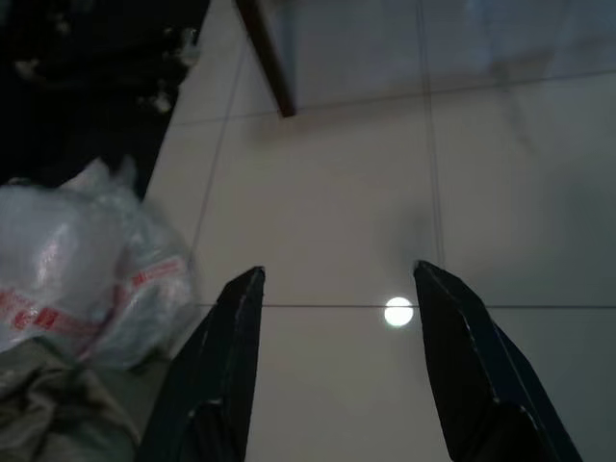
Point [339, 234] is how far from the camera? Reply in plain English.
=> It's roughly 33.6 in from the lens.
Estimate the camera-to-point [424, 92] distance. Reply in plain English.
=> 38.3 in or so.
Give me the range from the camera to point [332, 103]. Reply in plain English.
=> Roughly 40.6 in from the viewpoint.
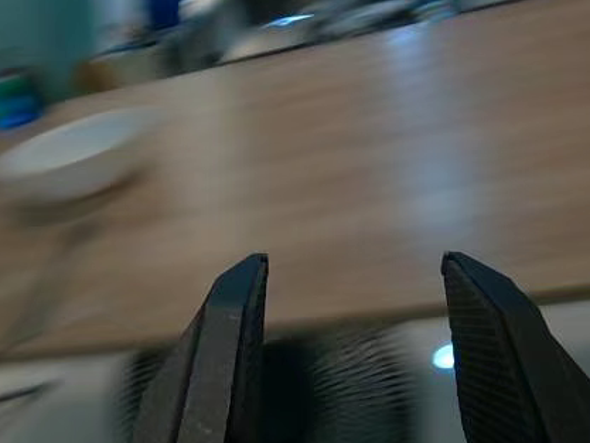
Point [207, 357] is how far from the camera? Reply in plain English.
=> It's roughly 3.0 in from the lens.
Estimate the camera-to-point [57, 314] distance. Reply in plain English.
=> 14.2 in or so.
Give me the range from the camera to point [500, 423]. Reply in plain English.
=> Roughly 3.1 in from the viewpoint.
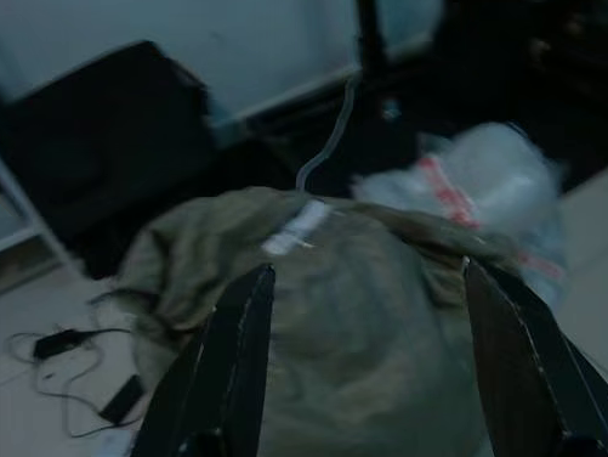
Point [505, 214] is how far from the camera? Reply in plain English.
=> It's roughly 38.0 in from the lens.
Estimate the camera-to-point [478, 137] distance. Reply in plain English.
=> 42.0 in or so.
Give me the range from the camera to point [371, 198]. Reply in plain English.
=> Roughly 42.8 in from the viewpoint.
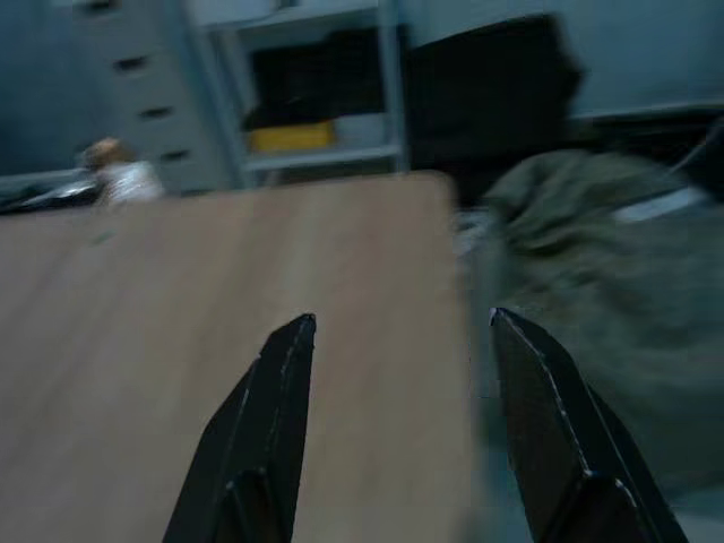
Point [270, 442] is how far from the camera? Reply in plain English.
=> It's roughly 2.8 in from the lens.
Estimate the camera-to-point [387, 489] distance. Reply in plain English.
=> 8.2 in or so.
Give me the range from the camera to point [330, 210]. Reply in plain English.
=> Roughly 15.0 in from the viewpoint.
